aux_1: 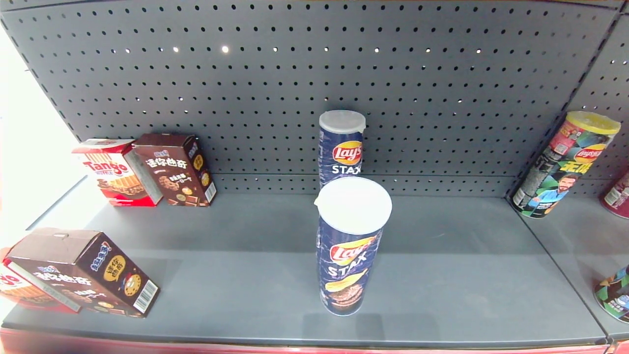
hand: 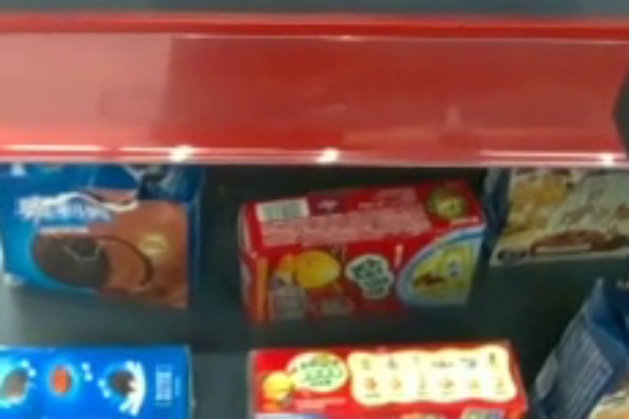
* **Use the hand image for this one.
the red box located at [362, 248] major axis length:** 0.145 m
